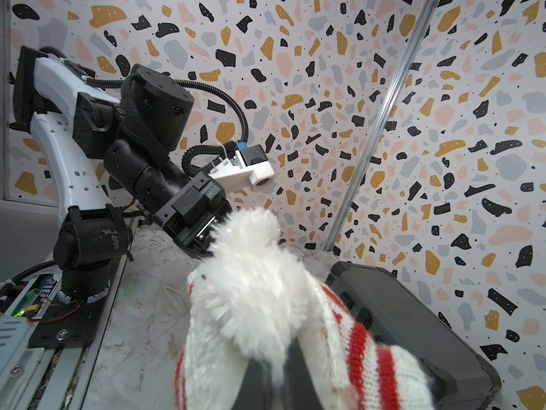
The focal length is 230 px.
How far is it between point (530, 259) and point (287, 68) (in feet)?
2.48

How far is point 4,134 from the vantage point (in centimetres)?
52.4

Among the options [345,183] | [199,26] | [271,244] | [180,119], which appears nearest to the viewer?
[271,244]

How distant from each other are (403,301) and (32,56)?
2.772 feet

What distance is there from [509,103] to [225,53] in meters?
0.74

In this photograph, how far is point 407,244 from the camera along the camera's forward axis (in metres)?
0.72

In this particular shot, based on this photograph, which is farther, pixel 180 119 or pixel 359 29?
pixel 359 29

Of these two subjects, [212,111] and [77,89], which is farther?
[212,111]

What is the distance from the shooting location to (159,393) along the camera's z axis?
315 millimetres

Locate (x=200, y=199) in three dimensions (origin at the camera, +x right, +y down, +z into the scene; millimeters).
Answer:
(-70, -5, 224)

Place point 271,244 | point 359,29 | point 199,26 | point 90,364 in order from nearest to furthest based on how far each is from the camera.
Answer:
point 271,244
point 90,364
point 199,26
point 359,29

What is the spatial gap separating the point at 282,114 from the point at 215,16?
30.2 cm

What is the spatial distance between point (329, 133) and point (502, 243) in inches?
22.04

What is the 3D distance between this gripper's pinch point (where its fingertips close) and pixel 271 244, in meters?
0.03

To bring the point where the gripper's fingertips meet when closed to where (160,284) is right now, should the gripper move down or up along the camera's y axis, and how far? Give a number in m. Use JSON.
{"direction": "down", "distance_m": 0.105}

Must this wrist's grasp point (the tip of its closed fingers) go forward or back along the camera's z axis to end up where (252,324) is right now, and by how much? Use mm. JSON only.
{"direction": "back", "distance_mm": 19}

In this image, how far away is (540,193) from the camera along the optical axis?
1.614 ft

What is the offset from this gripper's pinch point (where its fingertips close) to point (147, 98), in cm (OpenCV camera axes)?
(-12.0, -14.4, 12.5)

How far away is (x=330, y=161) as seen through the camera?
2.893ft

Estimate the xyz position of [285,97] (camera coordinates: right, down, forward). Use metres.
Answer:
(0.040, -0.325, 0.742)

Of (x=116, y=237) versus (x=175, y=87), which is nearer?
(x=175, y=87)

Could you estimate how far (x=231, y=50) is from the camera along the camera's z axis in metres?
0.65

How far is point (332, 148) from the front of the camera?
34.01 inches

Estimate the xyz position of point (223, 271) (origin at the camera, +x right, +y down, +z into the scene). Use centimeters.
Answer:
(-2.0, 2.4, 9.2)

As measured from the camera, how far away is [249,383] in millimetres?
64

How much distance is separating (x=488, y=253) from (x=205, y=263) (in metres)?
0.72

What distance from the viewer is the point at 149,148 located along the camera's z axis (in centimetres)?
24.0
